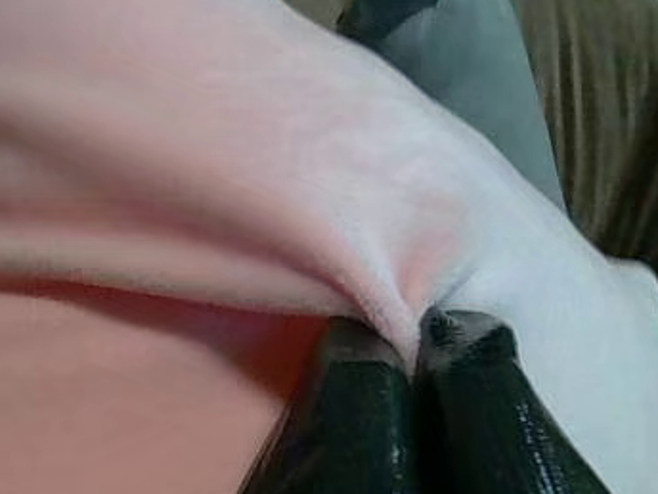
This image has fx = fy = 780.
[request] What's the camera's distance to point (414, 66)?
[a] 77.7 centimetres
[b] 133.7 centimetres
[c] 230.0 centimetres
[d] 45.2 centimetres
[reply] [d] 45.2 centimetres
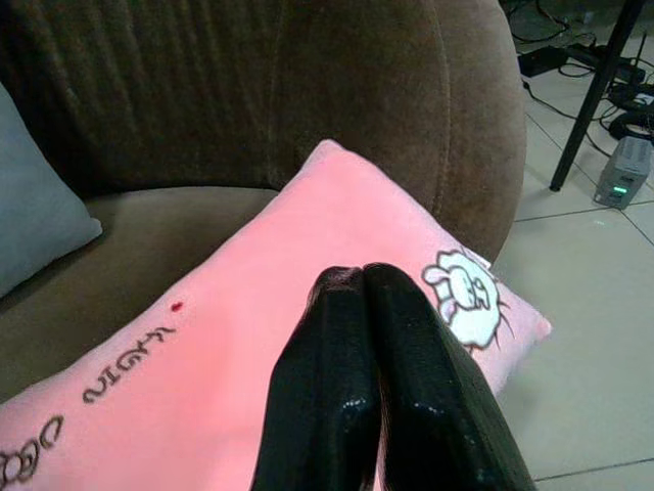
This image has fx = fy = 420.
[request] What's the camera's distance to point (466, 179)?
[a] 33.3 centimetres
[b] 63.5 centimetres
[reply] [a] 33.3 centimetres
